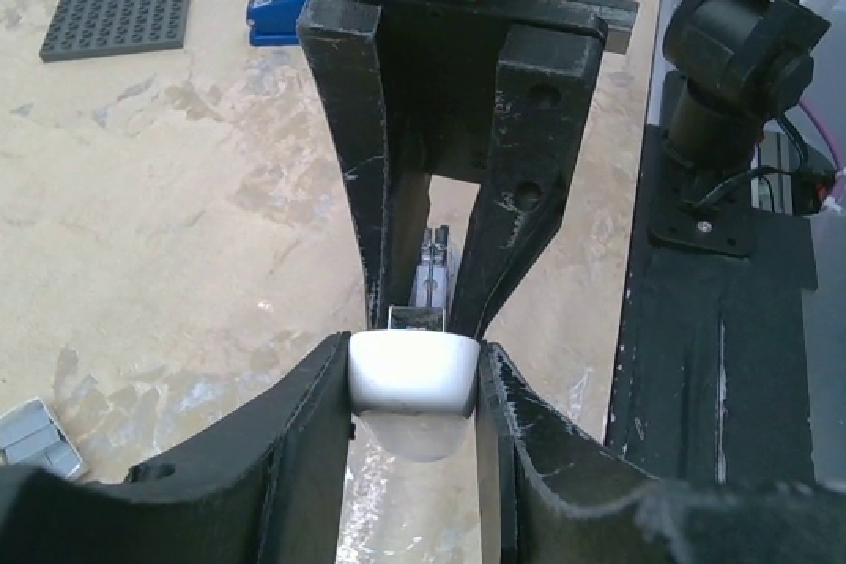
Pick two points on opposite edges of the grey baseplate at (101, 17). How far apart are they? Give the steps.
Physical size ≈ 13.0 cm
Endpoints: (51, 22), (187, 9)
Size in pixels = √((187 - 51)² + (22 - 9)²) = 137 px
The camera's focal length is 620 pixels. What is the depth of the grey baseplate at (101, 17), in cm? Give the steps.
Distance = focal length · physical size / size in pixels = 620 · 13.0 / 137 = 58.8 cm
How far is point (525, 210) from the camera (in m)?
0.168
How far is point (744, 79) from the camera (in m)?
0.366
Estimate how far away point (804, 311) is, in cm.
39.7
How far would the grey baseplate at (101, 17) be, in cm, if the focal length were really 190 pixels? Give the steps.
Distance = focal length · physical size / size in pixels = 190 · 13.0 / 137 = 18.0 cm
